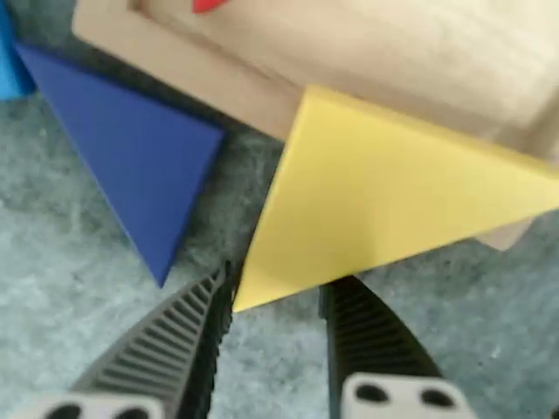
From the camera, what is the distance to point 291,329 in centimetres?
12.8

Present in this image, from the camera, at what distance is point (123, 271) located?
11.6cm

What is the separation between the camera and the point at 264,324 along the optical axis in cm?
12.6

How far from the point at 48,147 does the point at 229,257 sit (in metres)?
0.055

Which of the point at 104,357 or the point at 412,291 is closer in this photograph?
the point at 104,357

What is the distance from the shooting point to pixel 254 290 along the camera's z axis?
107mm

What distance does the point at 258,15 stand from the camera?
87 millimetres

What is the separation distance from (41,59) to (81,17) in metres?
0.012

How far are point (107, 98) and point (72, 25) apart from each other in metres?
0.019

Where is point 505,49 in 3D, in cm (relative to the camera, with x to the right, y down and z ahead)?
(5.3, -3.8, 9.2)

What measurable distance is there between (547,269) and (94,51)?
141 millimetres

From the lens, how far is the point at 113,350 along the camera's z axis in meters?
0.086

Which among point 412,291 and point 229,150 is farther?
point 412,291

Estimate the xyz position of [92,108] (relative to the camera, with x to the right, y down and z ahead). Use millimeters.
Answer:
(-42, -23, 89)

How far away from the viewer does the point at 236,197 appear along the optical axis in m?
0.108

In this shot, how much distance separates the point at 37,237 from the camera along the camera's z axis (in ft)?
0.362

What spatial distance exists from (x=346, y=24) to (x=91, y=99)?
0.059m

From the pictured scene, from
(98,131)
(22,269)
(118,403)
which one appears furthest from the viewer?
(22,269)

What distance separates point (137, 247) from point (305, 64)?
62 mm

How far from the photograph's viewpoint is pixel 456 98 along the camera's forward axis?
96 mm

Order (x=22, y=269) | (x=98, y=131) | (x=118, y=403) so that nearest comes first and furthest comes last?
1. (x=118, y=403)
2. (x=98, y=131)
3. (x=22, y=269)

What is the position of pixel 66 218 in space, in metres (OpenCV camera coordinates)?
(-0.058, 0.002, 0.108)
